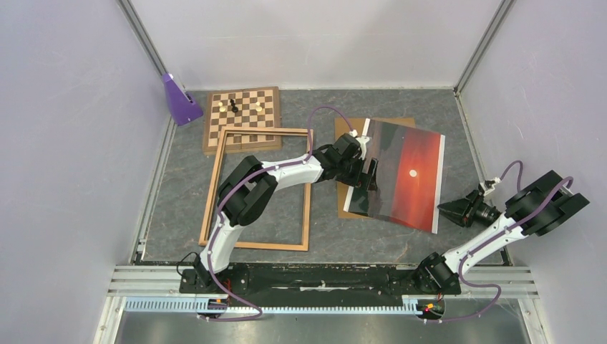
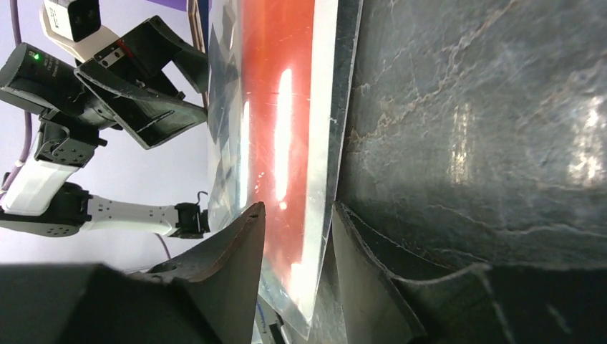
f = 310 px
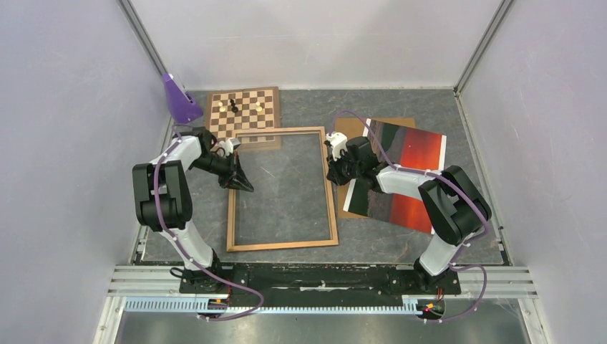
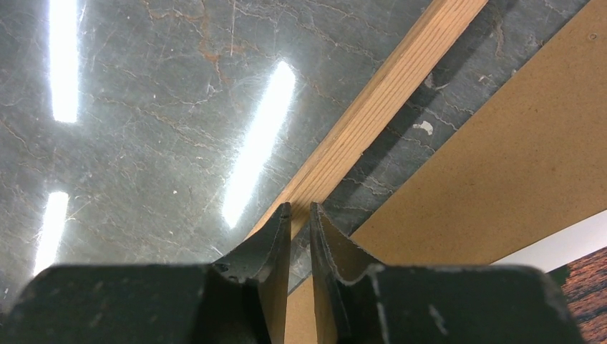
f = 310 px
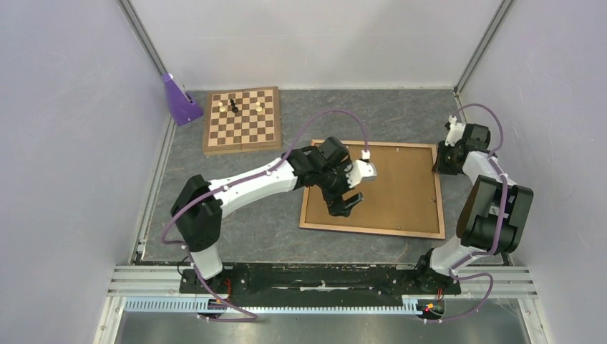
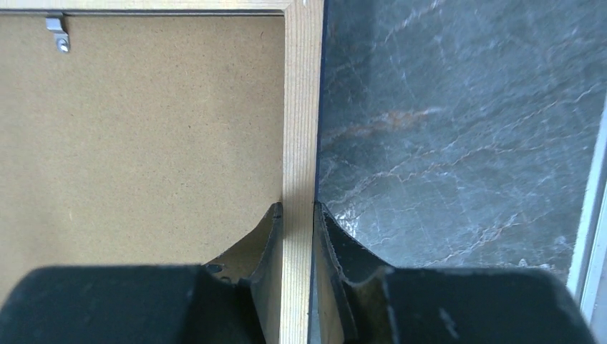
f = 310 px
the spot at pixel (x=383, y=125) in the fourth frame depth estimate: 14.0 cm
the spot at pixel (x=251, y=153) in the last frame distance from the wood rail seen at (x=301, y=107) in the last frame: 4.9 cm
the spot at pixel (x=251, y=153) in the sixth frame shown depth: 17.4 cm
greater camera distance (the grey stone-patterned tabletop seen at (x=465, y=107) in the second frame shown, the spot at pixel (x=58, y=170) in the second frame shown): the spot at pixel (x=58, y=170) in the second frame shown
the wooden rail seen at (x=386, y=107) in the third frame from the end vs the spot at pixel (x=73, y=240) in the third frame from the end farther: the spot at pixel (x=73, y=240) in the third frame from the end
